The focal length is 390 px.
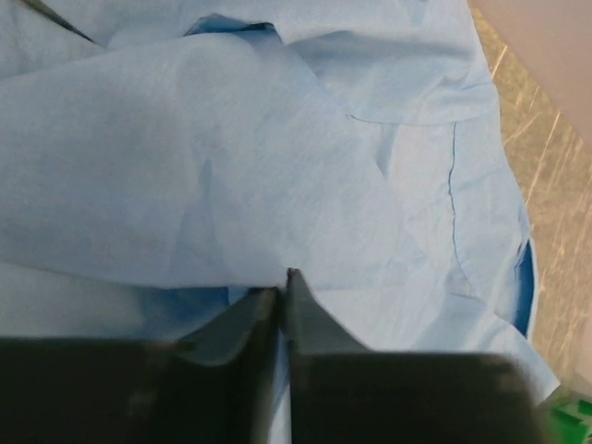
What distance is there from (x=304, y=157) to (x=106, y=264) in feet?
0.35

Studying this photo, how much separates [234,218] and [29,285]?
0.09 metres

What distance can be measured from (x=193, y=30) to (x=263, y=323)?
0.408 feet

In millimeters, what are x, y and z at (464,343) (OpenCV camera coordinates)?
(137, 99, 315)

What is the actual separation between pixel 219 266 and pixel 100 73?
0.10 m

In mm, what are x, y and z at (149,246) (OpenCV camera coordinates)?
(-64, 10, 170)

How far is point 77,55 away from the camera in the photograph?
0.463 ft

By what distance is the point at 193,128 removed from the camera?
0.17 m

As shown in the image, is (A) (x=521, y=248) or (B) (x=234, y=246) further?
(A) (x=521, y=248)

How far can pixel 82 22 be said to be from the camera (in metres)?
0.14

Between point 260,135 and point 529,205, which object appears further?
point 529,205

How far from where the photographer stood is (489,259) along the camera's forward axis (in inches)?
13.54

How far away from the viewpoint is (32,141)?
138mm

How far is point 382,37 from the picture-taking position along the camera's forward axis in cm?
18.0

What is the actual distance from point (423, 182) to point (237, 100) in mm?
157

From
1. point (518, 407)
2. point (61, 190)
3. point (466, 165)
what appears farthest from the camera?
point (466, 165)

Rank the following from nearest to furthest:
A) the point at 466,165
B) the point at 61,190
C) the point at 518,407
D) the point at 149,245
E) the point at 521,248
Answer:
the point at 518,407 < the point at 61,190 < the point at 149,245 < the point at 466,165 < the point at 521,248

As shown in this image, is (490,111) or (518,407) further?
(490,111)

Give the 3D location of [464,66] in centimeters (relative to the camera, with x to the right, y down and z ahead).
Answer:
(11.7, -10.8, 27.2)

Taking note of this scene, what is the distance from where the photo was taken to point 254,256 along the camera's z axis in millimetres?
201

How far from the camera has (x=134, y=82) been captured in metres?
0.15

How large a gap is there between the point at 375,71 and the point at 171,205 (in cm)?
14.0

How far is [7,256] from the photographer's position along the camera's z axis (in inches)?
5.54
